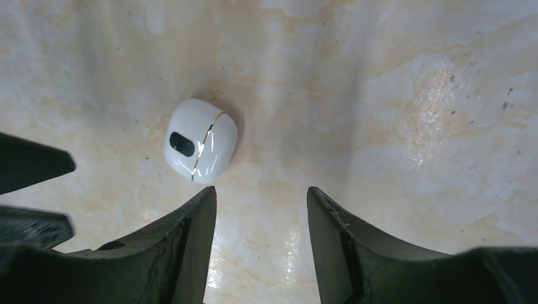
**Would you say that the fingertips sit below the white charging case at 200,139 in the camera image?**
yes

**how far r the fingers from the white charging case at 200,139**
5.1 cm

